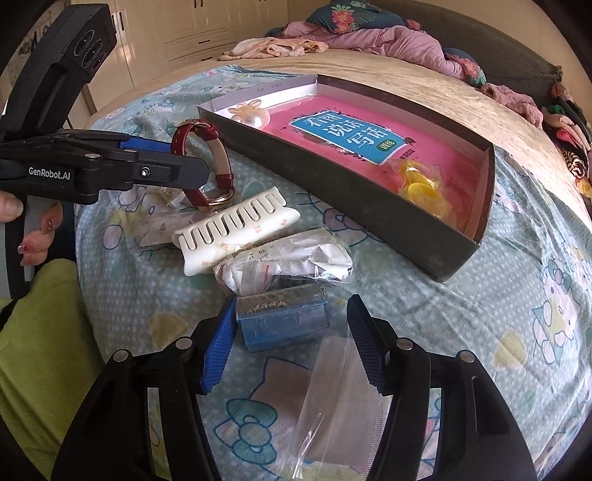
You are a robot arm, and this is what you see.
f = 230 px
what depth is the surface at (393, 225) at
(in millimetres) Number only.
129
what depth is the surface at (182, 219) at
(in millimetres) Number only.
159
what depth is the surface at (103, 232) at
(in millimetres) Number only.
169
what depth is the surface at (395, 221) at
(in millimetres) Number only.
126
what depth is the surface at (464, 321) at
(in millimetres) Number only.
105
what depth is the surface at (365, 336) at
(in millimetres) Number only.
83
